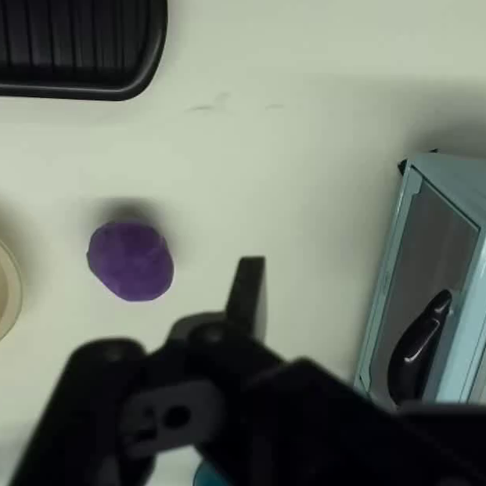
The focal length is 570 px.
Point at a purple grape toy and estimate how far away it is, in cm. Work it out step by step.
Position in the image: (131, 261)
Edge pixels: (88, 261), (172, 261)
Size in the image = 172 - 88 = 84 px
Physical size ~ 7.5 cm
Depth = focal length * physical size / size in the image = 570 * 7.5 / 84 = 50.9 cm
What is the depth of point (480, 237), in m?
0.42
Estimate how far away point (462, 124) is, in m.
0.59
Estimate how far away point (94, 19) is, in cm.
48.1
